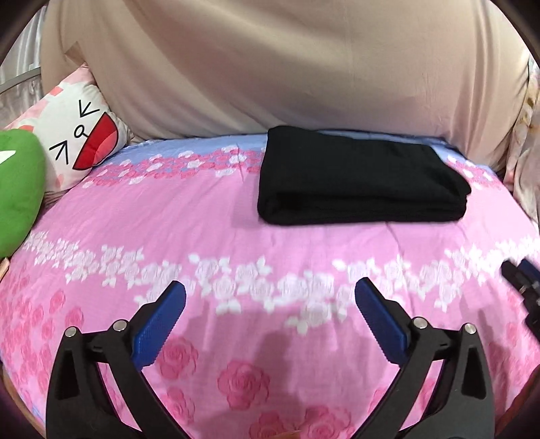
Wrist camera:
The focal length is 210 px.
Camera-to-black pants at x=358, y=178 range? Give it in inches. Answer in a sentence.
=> From where the picture was taken, the black pants at x=358, y=178 are about 8.4 in away.
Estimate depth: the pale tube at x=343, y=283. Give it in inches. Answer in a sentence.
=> This photo doesn't show any pale tube.
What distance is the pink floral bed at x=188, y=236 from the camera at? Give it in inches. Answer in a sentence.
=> The photo places the pink floral bed at x=188, y=236 at a depth of 8.9 in.
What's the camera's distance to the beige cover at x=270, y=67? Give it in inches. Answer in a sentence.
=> From the viewpoint of this photo, the beige cover at x=270, y=67 is 12.2 in away.
